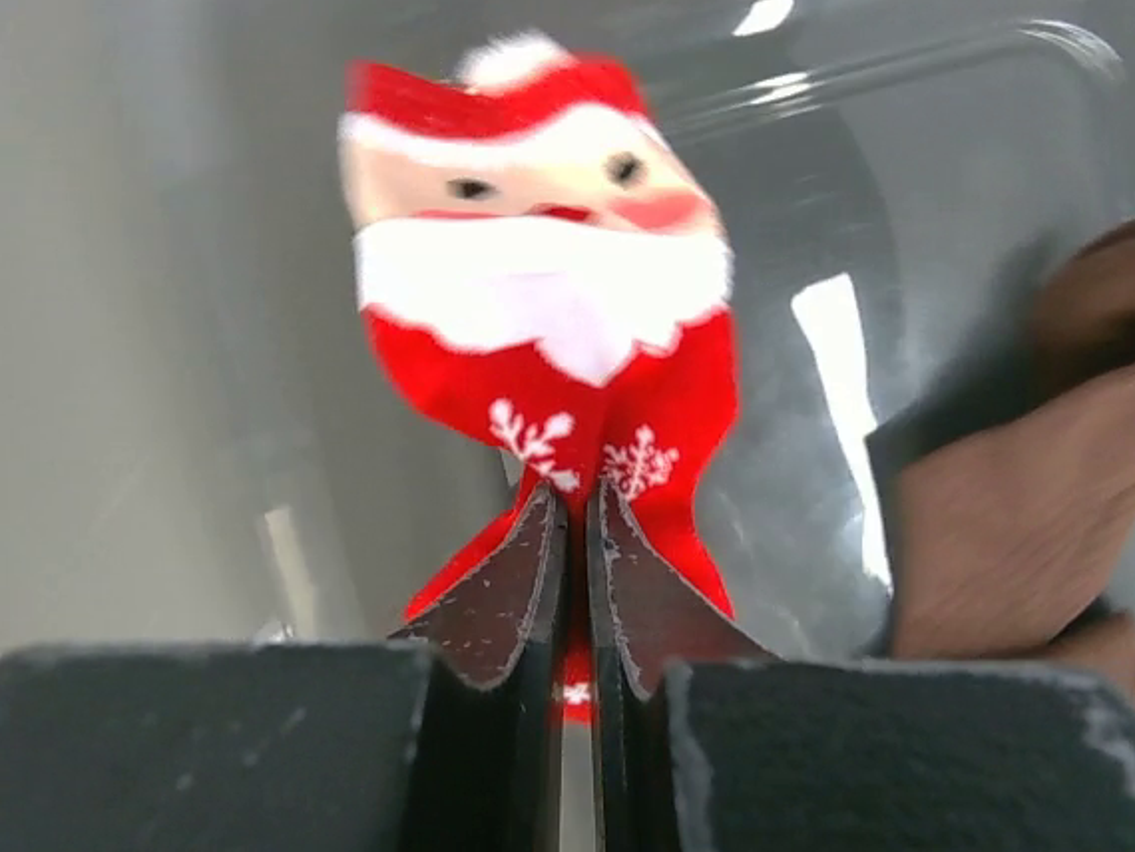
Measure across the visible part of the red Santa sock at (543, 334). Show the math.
Actual span ≈ 5.8 cm
Endpoints: (379, 357), (727, 310)
Apparent span = √((727 - 379)² + (357 - 310)²) = 351 px
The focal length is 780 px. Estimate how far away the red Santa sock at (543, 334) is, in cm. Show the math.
Depth = focal length × actual span / apparent span = 780 × 5.8 / 351 = 12.9 cm
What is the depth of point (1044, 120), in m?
0.233
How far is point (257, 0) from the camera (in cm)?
24.9
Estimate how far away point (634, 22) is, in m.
0.238
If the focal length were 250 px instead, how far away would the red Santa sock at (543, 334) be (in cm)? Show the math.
Depth = focal length × actual span / apparent span = 250 × 5.8 / 351 = 4.1 cm
